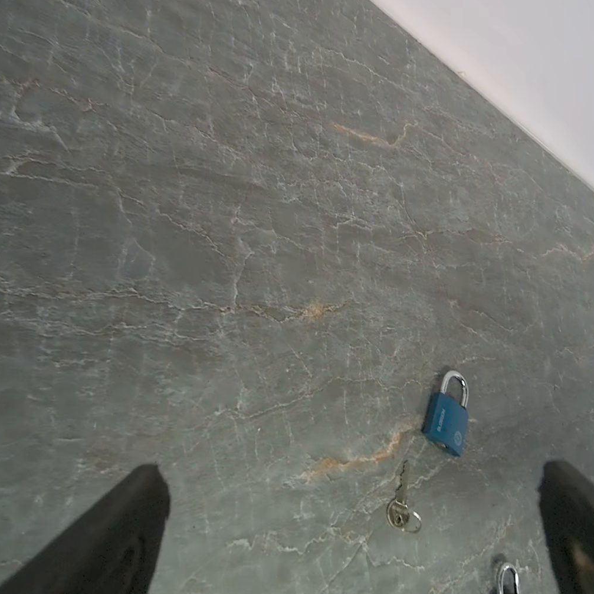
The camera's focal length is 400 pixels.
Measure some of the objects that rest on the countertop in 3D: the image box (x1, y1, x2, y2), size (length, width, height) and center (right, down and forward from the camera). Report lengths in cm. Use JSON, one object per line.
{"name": "blue padlock", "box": [422, 370, 468, 457], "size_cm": [5.4, 3.7, 1.6], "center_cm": [12.4, 9.0, 33.2]}

